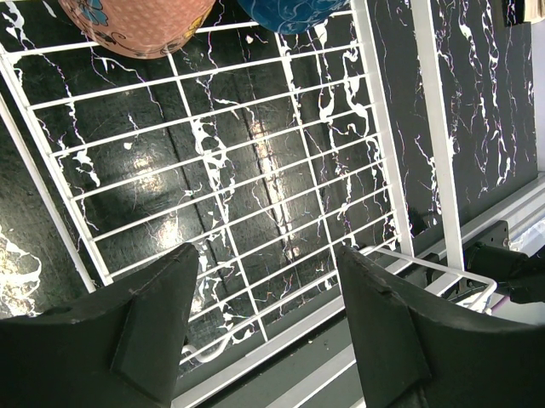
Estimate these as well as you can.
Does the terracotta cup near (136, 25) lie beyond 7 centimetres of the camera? Yes.
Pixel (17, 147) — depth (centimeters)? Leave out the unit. 20.8
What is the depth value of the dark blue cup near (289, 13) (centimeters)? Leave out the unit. 21.8
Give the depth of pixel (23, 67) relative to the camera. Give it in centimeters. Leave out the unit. 20.7
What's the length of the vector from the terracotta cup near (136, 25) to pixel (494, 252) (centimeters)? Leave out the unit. 49.2
